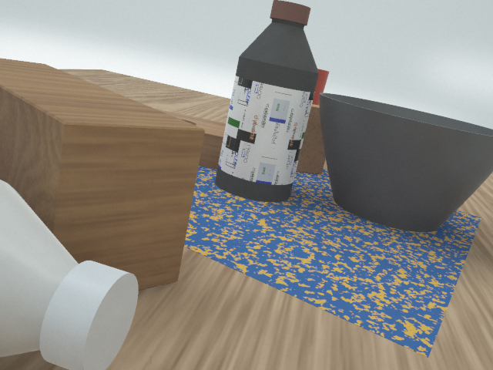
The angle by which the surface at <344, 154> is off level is 68°.
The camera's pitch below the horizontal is 15°.
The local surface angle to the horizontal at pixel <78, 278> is 21°.
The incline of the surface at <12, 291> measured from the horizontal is 61°.
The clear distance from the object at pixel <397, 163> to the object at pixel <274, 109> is 8 millimetres.
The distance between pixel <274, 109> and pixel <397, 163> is 99 millimetres.
